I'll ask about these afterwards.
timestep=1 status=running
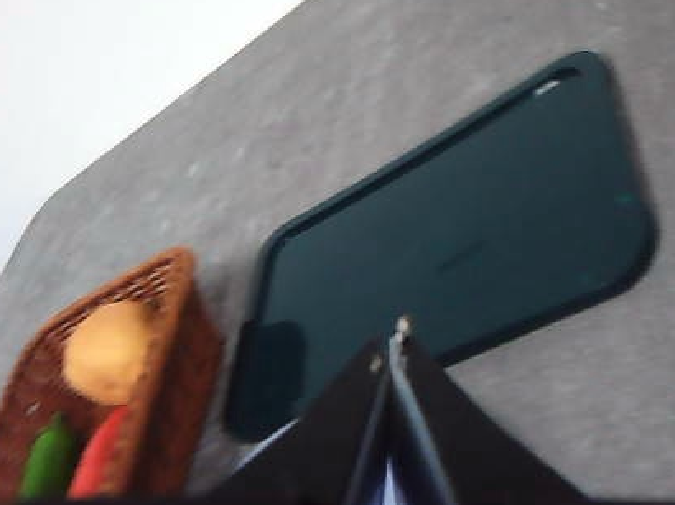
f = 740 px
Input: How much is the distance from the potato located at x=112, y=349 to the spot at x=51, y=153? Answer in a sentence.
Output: The potato located at x=112, y=349 and the spot at x=51, y=153 are 65.5 cm apart.
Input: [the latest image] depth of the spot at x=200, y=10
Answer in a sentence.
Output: From the lens, the spot at x=200, y=10 is about 84.3 cm away.
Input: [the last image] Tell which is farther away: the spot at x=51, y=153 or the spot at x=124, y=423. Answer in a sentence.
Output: Of the spot at x=51, y=153 and the spot at x=124, y=423, the one farther from the camera is the spot at x=51, y=153.
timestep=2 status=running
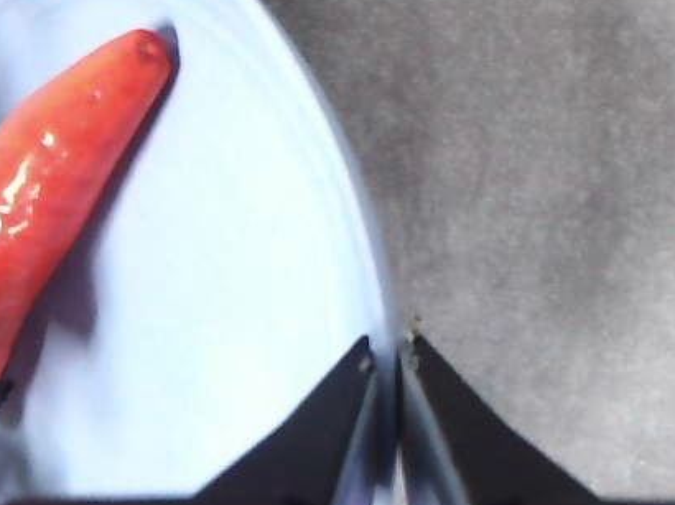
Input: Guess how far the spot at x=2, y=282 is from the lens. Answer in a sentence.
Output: The spot at x=2, y=282 appears at a camera distance of 19.5 cm.
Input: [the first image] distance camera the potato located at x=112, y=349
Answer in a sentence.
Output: As far as I can tell, the potato located at x=112, y=349 is 47.0 cm from the camera.
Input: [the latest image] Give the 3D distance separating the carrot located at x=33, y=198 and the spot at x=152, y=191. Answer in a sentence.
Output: The segment joining the carrot located at x=33, y=198 and the spot at x=152, y=191 has a length of 2.7 cm.
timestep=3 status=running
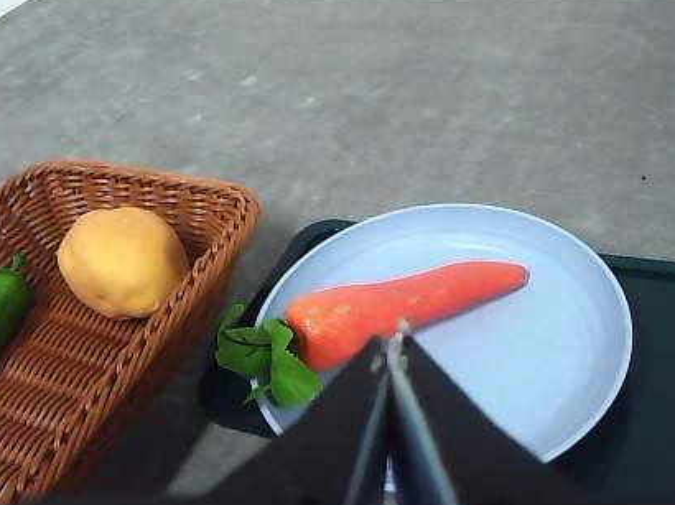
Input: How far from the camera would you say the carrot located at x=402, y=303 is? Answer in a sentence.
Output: The distance from the camera to the carrot located at x=402, y=303 is 40.1 cm.
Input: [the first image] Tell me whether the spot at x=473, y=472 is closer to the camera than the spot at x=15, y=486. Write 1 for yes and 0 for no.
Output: 1
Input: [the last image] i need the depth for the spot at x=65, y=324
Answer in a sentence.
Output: Relative to the camera, the spot at x=65, y=324 sits at a depth of 48.7 cm.
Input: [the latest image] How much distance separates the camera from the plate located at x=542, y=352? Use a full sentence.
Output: The camera's distance to the plate located at x=542, y=352 comes out to 39.1 cm.
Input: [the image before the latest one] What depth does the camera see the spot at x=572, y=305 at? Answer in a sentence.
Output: The range from the camera to the spot at x=572, y=305 is 22.5 cm.
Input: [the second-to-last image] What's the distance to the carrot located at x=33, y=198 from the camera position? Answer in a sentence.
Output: From the lens, the carrot located at x=33, y=198 is about 18.5 cm away.
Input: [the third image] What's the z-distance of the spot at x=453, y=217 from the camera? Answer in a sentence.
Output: The estimated depth of the spot at x=453, y=217 from the camera is 45.7 cm.
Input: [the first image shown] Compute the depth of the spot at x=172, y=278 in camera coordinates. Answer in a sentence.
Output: The spot at x=172, y=278 lies at roughly 46.3 cm from the camera.
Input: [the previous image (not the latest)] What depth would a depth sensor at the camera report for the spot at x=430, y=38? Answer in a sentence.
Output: The camera sees the spot at x=430, y=38 at a depth of 25.3 cm.
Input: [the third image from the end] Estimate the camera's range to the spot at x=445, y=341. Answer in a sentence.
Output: As far as I can tell, the spot at x=445, y=341 is 35.6 cm from the camera.
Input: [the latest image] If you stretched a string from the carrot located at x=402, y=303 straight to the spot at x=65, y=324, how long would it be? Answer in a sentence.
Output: The segment joining the carrot located at x=402, y=303 and the spot at x=65, y=324 has a length of 22.4 cm.
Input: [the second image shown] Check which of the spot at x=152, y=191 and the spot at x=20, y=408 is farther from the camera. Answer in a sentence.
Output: In terms of distance to the camera, between the spot at x=152, y=191 and the spot at x=20, y=408 the larger belongs to the spot at x=20, y=408.
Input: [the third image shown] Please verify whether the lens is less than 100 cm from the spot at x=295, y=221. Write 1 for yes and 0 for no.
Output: 1
